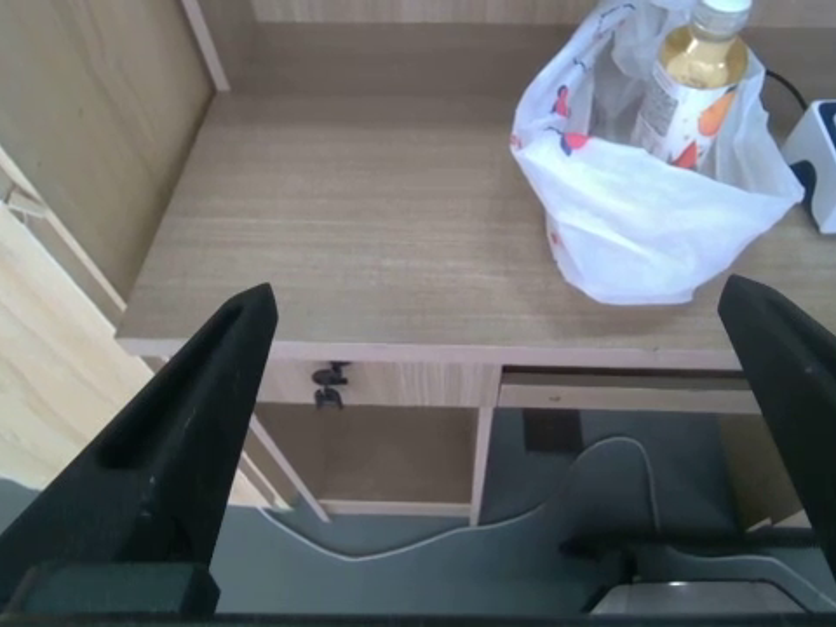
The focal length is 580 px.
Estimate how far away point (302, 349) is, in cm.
47.1
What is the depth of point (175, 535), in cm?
8.6
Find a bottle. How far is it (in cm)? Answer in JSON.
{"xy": [699, 68], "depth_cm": 44.4}
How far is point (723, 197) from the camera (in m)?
0.415
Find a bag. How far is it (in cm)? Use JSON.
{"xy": [653, 223], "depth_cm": 42.5}
